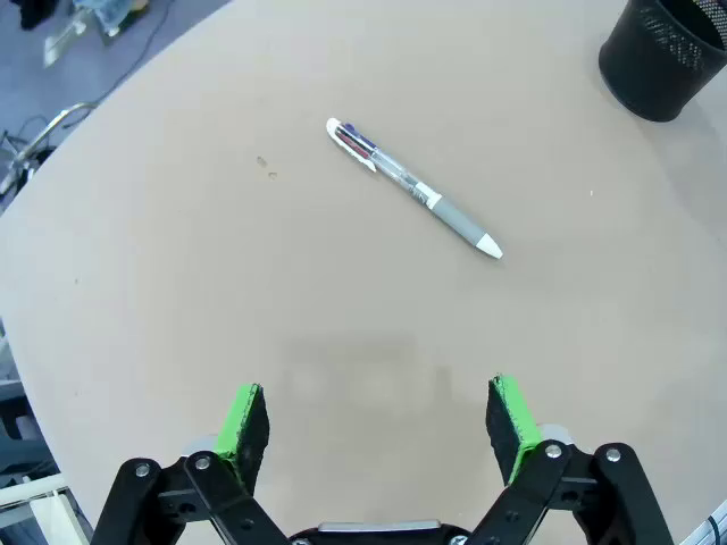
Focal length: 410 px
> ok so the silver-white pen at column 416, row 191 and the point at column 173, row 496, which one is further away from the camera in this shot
silver-white pen at column 416, row 191
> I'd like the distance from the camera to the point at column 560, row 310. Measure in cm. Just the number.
23.2
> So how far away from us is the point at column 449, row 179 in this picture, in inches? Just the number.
9.9
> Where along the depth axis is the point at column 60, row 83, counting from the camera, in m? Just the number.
1.671
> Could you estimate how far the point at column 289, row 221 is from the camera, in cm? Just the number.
26.1
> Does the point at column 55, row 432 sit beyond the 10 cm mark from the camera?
Yes.
